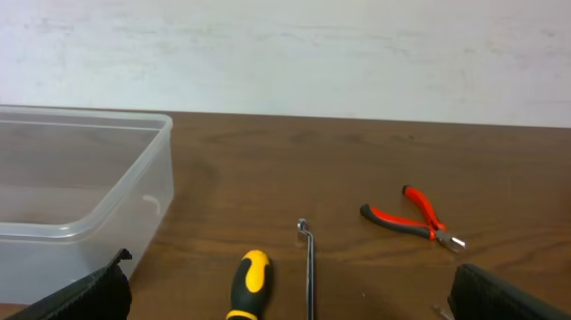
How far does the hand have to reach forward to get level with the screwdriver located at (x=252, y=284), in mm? 128 mm along the approach axis.
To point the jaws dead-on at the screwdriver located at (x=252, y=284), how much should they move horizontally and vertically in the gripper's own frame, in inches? The gripper should go 1.1 in to the left and 4.7 in down.
